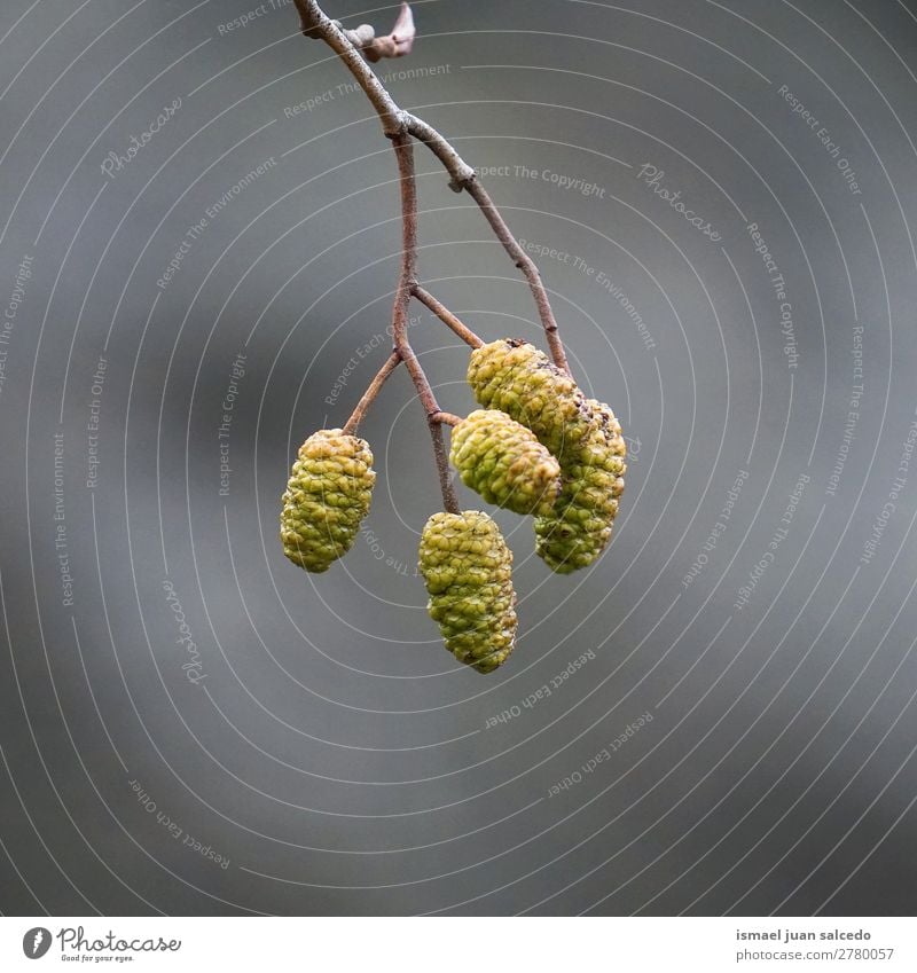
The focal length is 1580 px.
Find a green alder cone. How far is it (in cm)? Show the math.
Position in the image: (586, 497)
Edge pixels: (558, 573), (613, 415)
Span in the image = sqrt((613 - 558)^2 + (573 - 415)^2) = 167 px
Actual span: about 2.0 cm
Distance = focal length * actual span / span in the image = 1580 * 2.0 / 167 = 18.9 cm
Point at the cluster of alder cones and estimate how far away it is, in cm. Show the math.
Position in the image: (494, 463)
Edge pixels: (295, 563), (621, 436)
Span in the image = sqrt((621 - 295)^2 + (563 - 436)^2) = 350 px
Actual span: about 4.2 cm
Distance = focal length * actual span / span in the image = 1580 * 4.2 / 350 = 19.0 cm
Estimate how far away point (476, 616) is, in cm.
19.3
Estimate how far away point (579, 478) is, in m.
0.187
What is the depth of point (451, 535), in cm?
19.3
